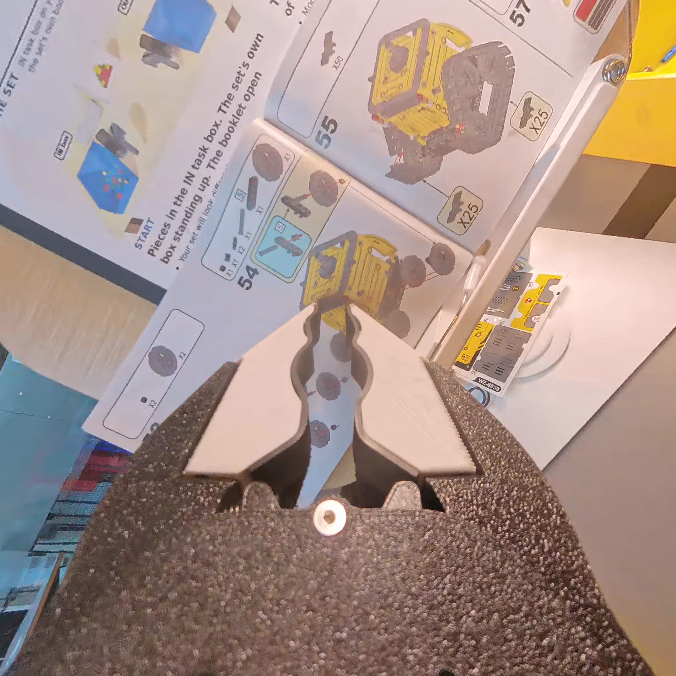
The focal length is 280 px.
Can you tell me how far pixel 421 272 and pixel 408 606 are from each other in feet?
0.435

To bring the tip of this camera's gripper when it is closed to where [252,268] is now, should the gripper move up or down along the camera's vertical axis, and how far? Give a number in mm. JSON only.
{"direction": "up", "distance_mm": 20}

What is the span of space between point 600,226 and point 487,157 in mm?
207

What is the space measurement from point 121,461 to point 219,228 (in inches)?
200.31

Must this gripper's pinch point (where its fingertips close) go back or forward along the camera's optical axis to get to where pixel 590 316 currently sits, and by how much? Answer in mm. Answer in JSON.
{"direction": "forward", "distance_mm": 88}

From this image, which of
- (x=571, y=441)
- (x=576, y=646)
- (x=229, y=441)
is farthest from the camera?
(x=571, y=441)

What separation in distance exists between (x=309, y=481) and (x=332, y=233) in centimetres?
13.6

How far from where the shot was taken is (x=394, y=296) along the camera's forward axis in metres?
0.148

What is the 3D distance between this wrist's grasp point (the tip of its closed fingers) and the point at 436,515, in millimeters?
112

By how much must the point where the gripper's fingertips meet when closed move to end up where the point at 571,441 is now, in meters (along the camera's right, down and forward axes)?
(0.183, 0.095, 0.070)

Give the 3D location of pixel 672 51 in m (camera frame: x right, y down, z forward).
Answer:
(0.312, -0.267, 0.264)

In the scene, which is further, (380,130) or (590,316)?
(590,316)

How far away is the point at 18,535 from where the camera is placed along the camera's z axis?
136.43 inches

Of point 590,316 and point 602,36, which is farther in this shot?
point 590,316

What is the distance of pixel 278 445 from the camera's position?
69 mm

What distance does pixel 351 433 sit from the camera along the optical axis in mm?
157

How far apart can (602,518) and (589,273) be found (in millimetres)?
196

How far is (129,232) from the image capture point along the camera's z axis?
140 millimetres

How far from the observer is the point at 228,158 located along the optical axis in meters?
0.140

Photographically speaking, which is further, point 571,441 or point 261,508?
point 571,441

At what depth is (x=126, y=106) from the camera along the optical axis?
0.441 feet

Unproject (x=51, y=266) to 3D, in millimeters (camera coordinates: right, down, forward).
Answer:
(-144, -36, 142)

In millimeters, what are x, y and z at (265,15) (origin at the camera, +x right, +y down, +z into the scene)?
(-34, -152, 134)

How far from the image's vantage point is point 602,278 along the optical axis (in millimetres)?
244

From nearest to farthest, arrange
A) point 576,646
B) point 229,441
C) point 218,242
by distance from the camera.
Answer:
point 576,646
point 229,441
point 218,242

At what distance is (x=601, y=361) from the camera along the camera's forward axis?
0.224 meters

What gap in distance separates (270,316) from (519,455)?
116mm
